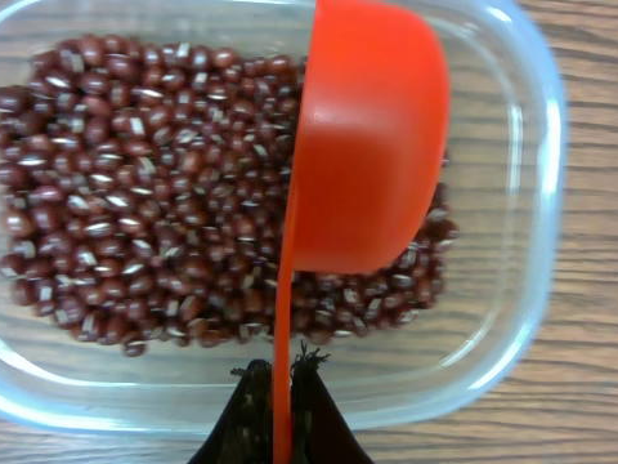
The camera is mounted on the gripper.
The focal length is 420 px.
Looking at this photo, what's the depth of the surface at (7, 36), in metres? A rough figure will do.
About 0.15 m.
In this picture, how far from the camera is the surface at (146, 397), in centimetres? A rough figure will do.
Looks like 17 cm.
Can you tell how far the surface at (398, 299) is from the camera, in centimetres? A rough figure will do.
I'd estimate 14 cm.
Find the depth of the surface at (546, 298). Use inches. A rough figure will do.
Somewhere near 8 in.
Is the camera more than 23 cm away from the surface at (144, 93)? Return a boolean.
false
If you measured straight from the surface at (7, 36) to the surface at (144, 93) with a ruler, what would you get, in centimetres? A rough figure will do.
About 8 cm.
